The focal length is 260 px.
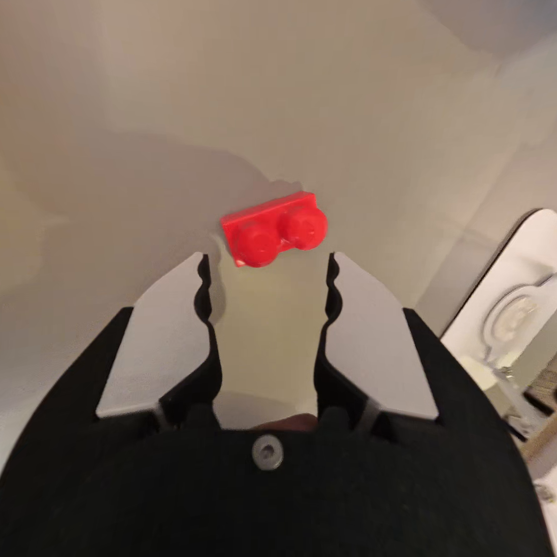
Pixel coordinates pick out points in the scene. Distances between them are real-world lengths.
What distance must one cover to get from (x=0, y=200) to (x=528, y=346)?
22.71 inches

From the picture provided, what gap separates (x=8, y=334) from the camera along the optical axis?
15.8 centimetres

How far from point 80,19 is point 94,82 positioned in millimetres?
24

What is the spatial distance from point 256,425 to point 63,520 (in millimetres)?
251

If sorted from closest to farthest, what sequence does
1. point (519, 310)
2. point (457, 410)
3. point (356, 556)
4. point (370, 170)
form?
point (356, 556) → point (457, 410) → point (370, 170) → point (519, 310)

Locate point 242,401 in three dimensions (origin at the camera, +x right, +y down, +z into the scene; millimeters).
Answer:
(-36, 117, 247)

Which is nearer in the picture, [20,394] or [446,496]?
[446,496]

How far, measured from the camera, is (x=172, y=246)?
0.556 ft

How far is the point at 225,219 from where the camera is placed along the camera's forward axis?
165 mm

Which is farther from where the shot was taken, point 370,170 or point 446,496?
point 370,170

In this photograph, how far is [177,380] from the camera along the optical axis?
6.6 centimetres

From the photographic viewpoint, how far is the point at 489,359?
345 millimetres

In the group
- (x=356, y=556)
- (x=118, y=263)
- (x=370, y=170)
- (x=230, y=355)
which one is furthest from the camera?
(x=230, y=355)

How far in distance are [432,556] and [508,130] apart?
297mm

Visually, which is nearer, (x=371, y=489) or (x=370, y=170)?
(x=371, y=489)

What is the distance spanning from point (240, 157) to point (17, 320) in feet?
0.567

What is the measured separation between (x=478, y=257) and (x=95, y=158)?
0.336 metres

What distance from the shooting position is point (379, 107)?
178 mm

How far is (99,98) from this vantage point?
12.8cm

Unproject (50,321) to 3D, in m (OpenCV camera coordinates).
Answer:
(-0.149, 0.027, 0.162)

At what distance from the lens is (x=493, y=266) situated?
279mm

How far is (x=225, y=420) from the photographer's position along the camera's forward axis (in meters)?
0.250

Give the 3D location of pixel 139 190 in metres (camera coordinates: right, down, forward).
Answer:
(-0.084, -0.053, 0.150)
